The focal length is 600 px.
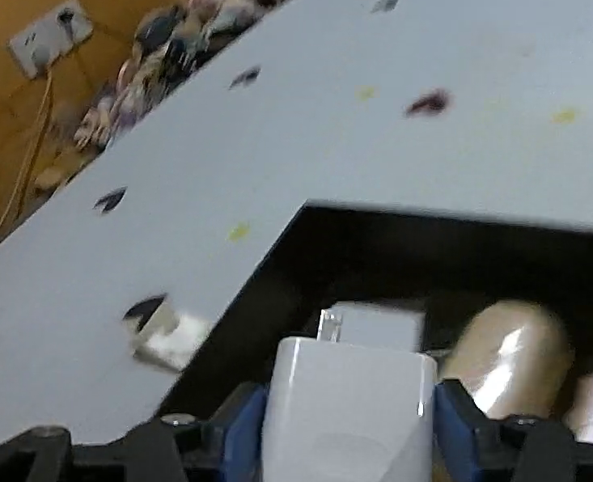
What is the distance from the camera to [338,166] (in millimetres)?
387

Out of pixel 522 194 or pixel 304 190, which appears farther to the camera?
pixel 304 190

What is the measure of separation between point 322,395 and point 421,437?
2.3 centimetres

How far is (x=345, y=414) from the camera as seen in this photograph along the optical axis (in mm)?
123

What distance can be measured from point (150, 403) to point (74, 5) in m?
0.990

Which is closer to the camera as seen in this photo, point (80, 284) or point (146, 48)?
point (80, 284)

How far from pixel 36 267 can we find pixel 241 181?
0.593 ft

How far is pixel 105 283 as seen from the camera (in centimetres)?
39.1

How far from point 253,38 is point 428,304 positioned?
47.2 cm

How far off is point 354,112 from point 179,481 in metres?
0.383

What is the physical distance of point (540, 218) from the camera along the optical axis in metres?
0.287

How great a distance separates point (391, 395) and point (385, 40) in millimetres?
437

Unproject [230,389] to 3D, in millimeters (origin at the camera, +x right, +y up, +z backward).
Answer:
(-26, -57, -227)

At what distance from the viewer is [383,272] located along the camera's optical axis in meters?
0.258

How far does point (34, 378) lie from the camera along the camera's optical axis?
1.133ft

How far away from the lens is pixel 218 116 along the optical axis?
0.515 meters

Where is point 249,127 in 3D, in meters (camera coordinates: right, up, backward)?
(-0.038, 0.090, -0.476)

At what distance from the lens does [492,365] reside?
0.630ft

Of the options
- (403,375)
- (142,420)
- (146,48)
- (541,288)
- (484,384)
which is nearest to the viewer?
(403,375)

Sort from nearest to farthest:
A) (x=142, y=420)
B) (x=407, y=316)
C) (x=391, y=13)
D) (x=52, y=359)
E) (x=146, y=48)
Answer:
(x=407, y=316) → (x=142, y=420) → (x=52, y=359) → (x=391, y=13) → (x=146, y=48)

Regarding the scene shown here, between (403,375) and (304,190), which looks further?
(304,190)

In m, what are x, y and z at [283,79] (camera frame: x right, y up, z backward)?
(-0.013, 0.142, -0.521)

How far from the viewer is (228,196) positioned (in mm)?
411
